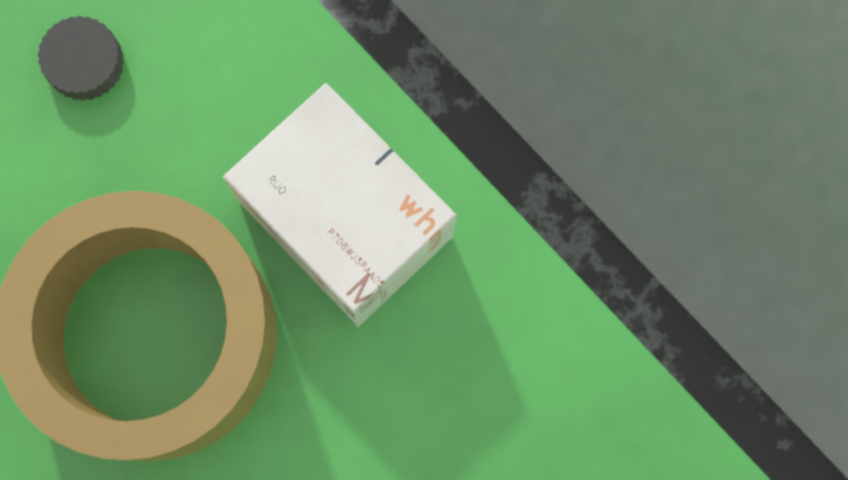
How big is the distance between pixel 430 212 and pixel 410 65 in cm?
106.9

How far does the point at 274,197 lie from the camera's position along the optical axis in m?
0.515

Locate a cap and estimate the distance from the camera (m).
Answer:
(80, 58), 0.564 m

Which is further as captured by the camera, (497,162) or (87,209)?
(497,162)

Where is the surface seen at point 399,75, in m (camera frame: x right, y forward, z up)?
(-0.029, 1.563, 0.197)

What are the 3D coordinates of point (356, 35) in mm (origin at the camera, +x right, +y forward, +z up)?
(-81, 1571, 246)

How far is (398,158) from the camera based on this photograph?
51.8 cm

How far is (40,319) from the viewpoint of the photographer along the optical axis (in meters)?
0.519

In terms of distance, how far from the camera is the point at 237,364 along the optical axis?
1.658ft

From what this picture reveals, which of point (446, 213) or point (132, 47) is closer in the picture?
point (446, 213)

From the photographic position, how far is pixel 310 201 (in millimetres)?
515

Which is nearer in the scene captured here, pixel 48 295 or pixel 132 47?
pixel 48 295

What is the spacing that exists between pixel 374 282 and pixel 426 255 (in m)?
0.041

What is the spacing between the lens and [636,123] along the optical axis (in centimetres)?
118.8

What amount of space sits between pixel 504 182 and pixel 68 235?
1055 mm

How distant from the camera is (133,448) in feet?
1.638

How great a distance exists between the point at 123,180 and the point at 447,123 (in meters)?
1.005

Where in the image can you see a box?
[342, 204]

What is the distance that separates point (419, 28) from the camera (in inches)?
61.79
